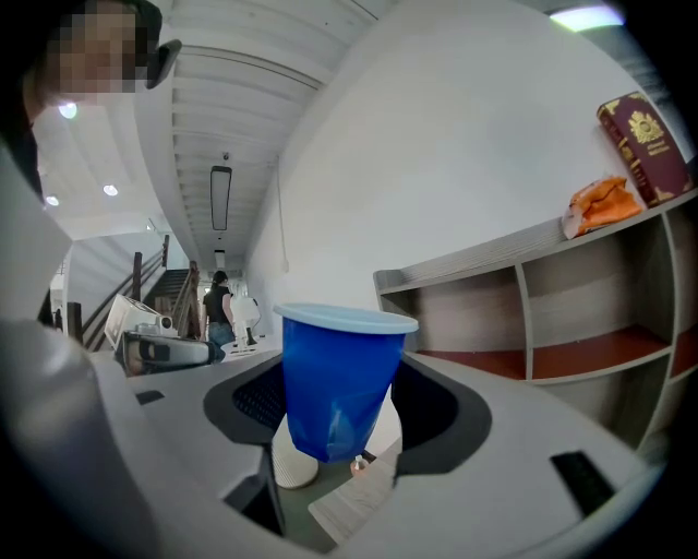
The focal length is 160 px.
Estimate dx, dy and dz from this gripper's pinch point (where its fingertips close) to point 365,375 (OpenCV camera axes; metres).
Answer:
(0.015, -0.012, -0.046)

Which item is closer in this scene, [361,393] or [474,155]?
[361,393]

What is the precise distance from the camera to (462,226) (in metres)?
0.354

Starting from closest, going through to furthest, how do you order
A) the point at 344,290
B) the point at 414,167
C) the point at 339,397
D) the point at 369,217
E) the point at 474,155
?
the point at 339,397 < the point at 474,155 < the point at 414,167 < the point at 369,217 < the point at 344,290

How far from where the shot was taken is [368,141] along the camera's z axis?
57.2 cm

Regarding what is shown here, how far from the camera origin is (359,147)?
0.615 metres

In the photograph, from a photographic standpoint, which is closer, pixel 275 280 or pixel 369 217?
pixel 369 217

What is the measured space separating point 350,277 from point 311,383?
0.655 meters

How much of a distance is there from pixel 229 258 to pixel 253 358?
16.481ft

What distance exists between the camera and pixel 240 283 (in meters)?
4.473

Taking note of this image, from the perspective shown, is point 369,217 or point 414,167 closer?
point 414,167

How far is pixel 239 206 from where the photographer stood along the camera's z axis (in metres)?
2.173

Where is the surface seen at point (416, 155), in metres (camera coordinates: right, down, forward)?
(0.218, -0.380, 0.428)

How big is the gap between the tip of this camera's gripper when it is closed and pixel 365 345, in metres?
0.057

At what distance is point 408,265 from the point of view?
0.488m

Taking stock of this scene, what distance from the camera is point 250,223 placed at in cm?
268.7

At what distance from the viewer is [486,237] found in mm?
312

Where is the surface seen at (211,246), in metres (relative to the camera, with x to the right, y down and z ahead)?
(-3.063, -0.659, 3.029)

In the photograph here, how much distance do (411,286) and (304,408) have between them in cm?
33.0

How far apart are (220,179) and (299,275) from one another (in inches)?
49.24

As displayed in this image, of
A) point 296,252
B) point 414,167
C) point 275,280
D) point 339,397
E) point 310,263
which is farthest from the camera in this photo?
point 275,280

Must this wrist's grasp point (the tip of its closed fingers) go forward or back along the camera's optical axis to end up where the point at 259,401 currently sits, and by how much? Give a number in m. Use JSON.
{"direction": "back", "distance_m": 0.052}

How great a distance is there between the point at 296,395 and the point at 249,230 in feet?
11.781

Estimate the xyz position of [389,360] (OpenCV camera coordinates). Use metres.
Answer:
(0.019, 0.038, 0.066)

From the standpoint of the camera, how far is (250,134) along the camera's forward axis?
3.774 ft

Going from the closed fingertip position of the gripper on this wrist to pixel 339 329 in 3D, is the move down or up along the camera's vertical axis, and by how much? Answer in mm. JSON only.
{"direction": "up", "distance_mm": 35}

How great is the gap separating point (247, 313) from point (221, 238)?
9.136 feet
